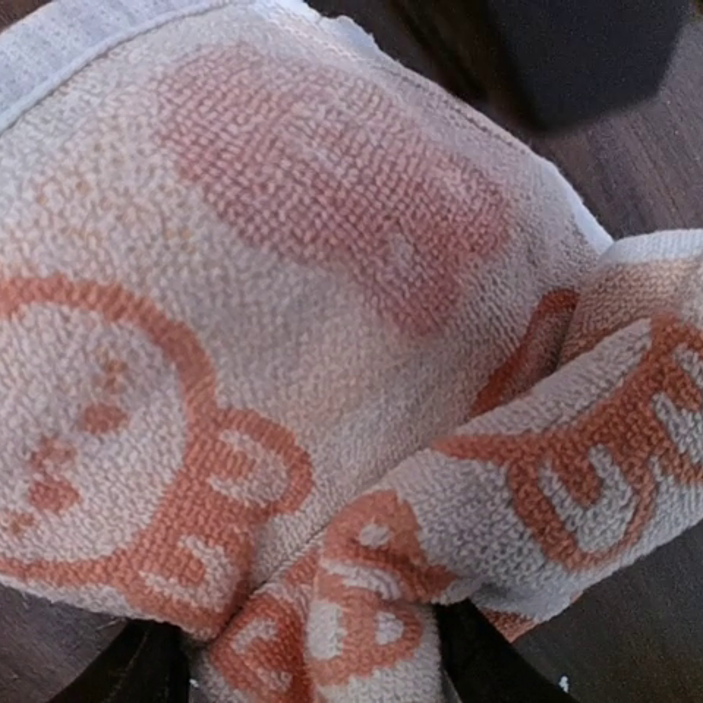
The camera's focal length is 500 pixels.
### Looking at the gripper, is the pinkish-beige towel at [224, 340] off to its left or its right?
Left.

